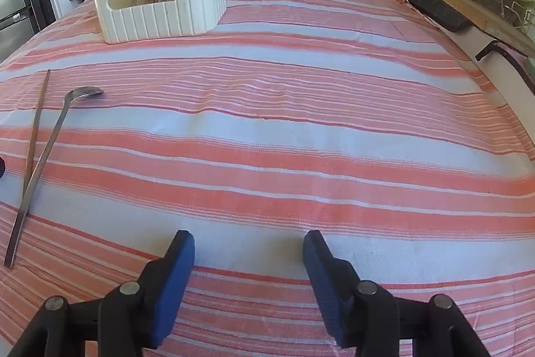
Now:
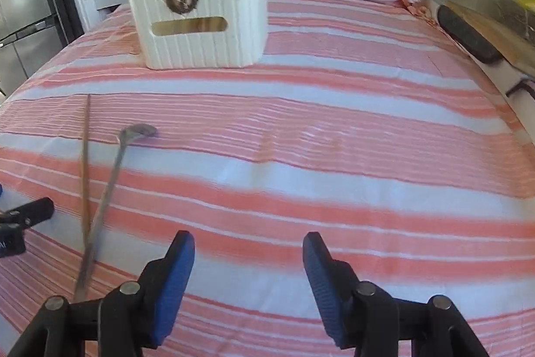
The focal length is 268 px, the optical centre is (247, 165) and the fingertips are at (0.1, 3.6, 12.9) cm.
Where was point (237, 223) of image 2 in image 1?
[166, 169]
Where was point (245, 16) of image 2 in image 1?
out of view
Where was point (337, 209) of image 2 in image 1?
[276, 154]
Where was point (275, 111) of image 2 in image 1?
[220, 68]
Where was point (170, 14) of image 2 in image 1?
out of view
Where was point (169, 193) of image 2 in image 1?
[104, 146]
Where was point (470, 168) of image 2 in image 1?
[436, 121]
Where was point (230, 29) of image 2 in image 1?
out of view
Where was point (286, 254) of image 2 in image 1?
[216, 198]
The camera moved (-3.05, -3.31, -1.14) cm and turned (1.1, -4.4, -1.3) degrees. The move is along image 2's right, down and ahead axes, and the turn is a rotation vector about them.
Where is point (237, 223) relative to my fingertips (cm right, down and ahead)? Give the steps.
Same point in image 1: (166, 169)
Lens distortion: small
With the camera's turn undone = (166, 169) rotated by (-1.1, 4.4, 1.3) degrees = (188, 172)
Shift in y = 172 - 223 = -51 px
Pixels from centre = 172 - 165 = 7 px
Depth = (focal length * move down - pixels from centre * move ahead) / shift = (268 * (-3.31) - 7 * (-1.14)) / (-51) = (-887.08 - (-7.98)) / (-51) = -879.1 / (-51) = 17.2 cm
Right of the camera = (x - centre x) * depth / focal length = (237 - 247) * 17.2 / 268 = -0.6 cm
Down from the camera = (y - centre y) * depth / focal length = (223 - 165) * 17.2 / 268 = 3.7 cm
Offset = (right, down, depth) - fingertips = (-0.6, 3.7, 17.2) - (0.1, 3.6, 12.9) = (-0.7, 0.1, 4.3) cm
Is that point where the fingertips would close? no
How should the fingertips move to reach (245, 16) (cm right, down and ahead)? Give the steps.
Same point in image 1: out of view, so can't triangulate
Depth ~ 26.4 cm
Right of the camera ~ -0.2 cm
Down from the camera ~ -16.4 cm
Offset = (right, down, depth) - fingertips = (-0.2, -16.4, 26.4) - (0.1, 3.6, 12.9) = (-0.3, -20.0, 13.5) cm
Is that point where the fingertips would close? no
